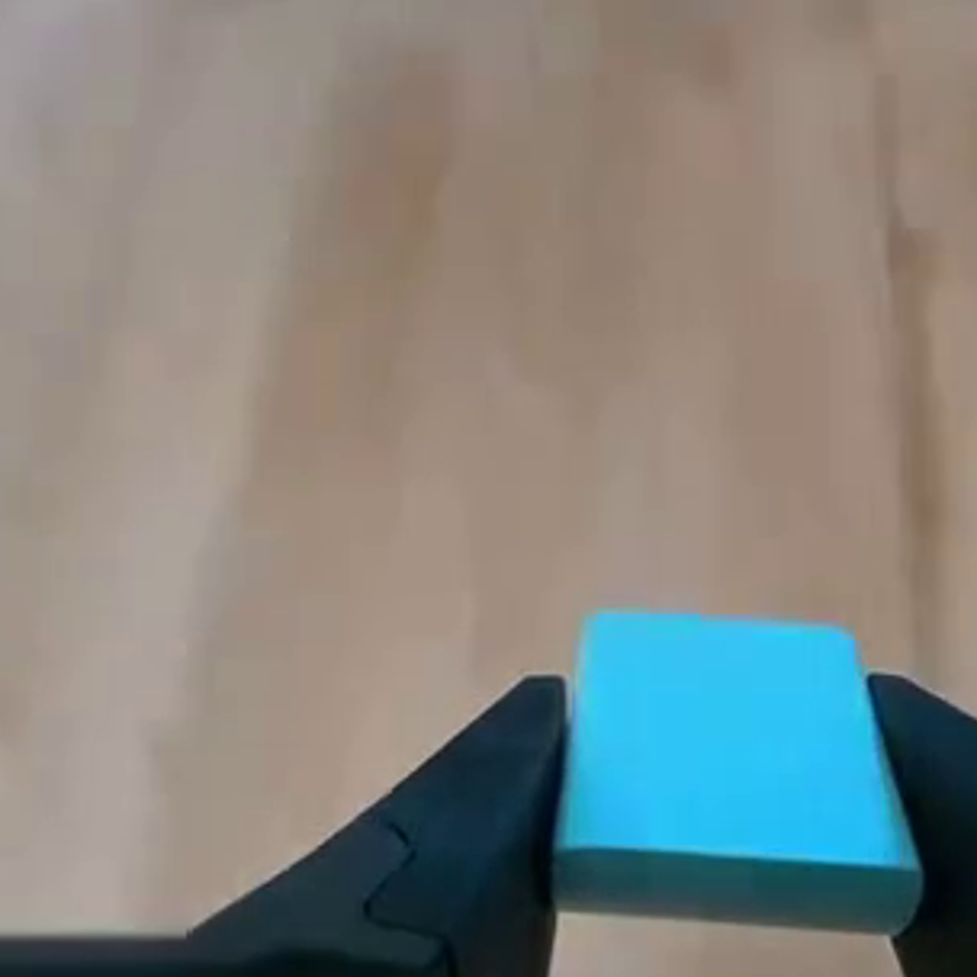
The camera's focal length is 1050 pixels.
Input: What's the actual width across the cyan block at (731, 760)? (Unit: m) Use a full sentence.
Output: The span of the cyan block at (731, 760) from edge to edge is 0.03 metres.
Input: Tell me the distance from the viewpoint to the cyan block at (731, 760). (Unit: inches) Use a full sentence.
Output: Seen from the camera, the cyan block at (731, 760) lies at a depth of 4 inches.
